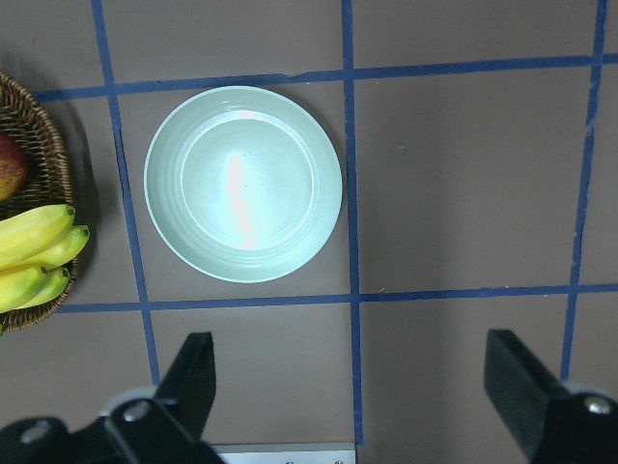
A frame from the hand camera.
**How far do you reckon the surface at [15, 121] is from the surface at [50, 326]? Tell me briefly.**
~23.2 cm

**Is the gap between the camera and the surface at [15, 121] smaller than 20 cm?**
no

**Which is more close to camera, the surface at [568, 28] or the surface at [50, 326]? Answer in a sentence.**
That would be the surface at [568, 28].

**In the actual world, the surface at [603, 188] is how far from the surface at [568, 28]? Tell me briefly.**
Just about 16.4 cm.

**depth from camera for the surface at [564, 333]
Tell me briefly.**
Roughly 50.9 cm from the viewpoint.

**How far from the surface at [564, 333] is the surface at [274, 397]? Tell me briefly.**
Around 34.2 cm.

